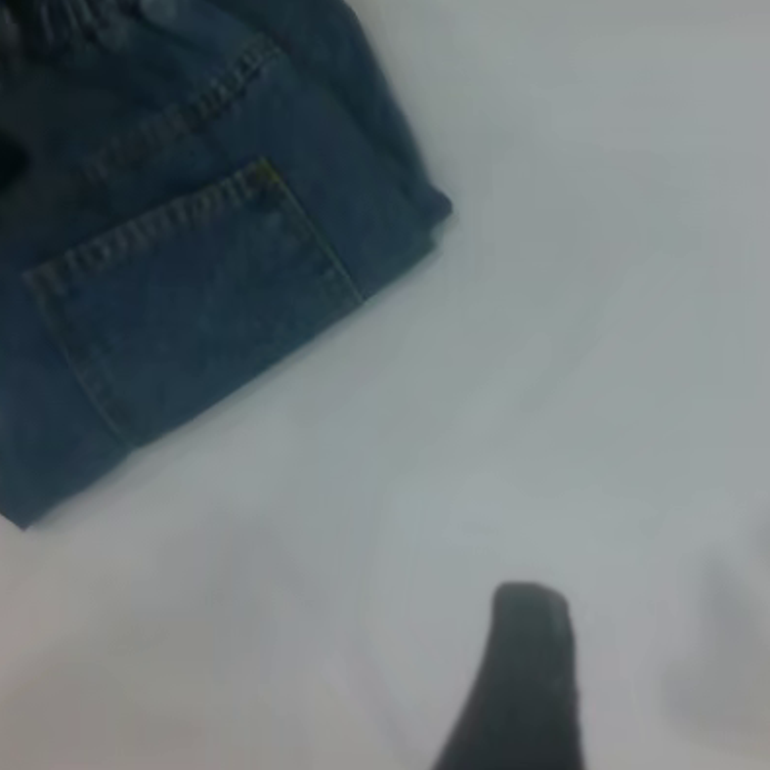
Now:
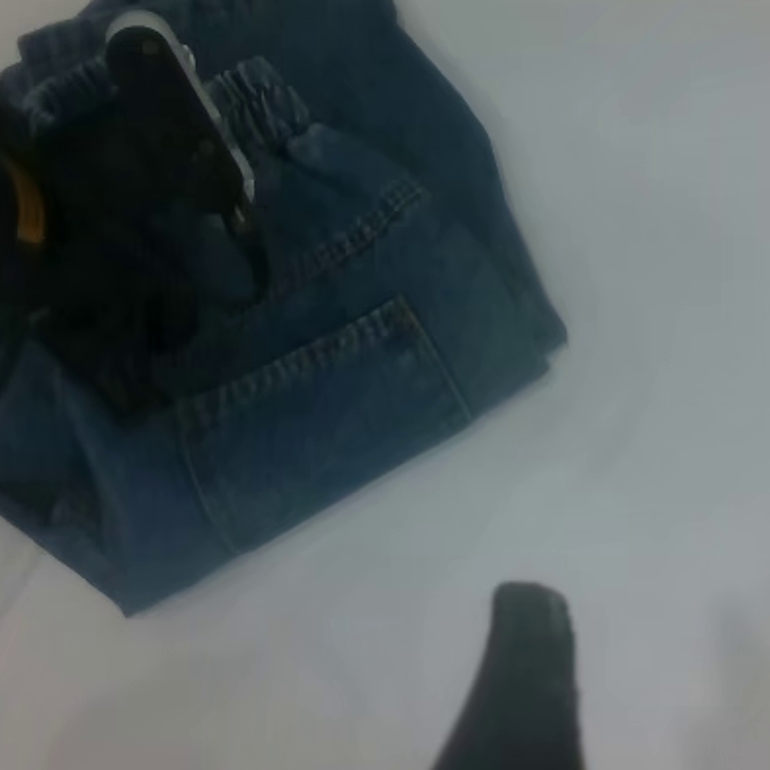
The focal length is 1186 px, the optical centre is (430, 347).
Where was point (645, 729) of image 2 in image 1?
[617, 703]
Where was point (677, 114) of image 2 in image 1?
[648, 71]
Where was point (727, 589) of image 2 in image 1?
[700, 560]
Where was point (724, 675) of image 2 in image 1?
[696, 647]
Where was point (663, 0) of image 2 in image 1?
out of view
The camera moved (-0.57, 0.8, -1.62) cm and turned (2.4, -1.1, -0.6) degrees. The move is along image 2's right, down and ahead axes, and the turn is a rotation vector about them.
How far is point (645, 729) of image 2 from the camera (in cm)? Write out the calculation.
In image 1: (617, 703)
Lens distortion: small
Without the rotation = (617, 703) rotated by (-2.4, 1.1, 0.6) degrees = (639, 761)
Disparity in y = 761 - 729 = 32 px
Pixels from centre = 761 - 347 = 414 px
Depth = (focal length × move down - pixels from centre × move ahead) / disparity = (1186 × 0.8 - 414 × (-1.62)) / 32 = (948.8 - (-670.68)) / 32 = 1619.48 / 32 = 50.6 cm
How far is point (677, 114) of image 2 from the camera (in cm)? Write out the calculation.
In image 1: (648, 71)
Lens distortion: small
Without the rotation = (648, 71) rotated by (-2.4, 1.1, 0.6) degrees = (672, 124)
Disparity in y = 124 - 114 = 10 px
Pixels from centre = 124 - 347 = -223 px
Depth = (focal length × move down - pixels from centre × move ahead) / disparity = (1186 × 0.8 - (-223) × (-1.62)) / 10 = (948.8 - 361.26) / 10 = 587.54 / 10 = 58.8 cm
